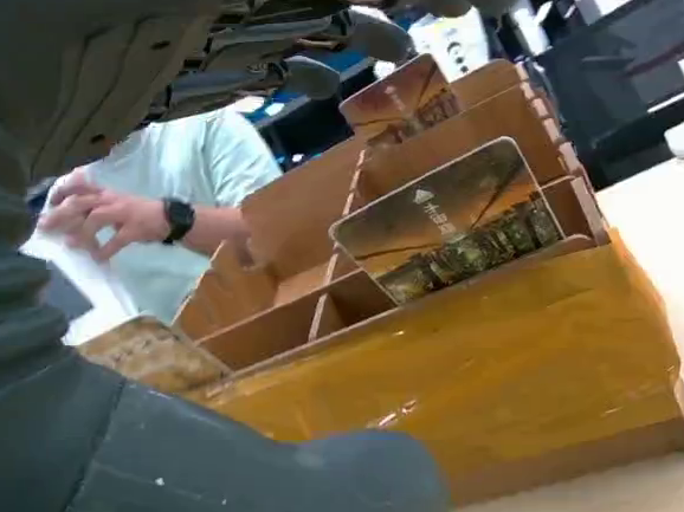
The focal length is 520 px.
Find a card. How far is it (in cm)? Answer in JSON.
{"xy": [468, 216], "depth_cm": 13.5}
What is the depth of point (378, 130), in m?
0.267
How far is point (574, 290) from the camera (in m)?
0.135
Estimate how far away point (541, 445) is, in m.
0.153
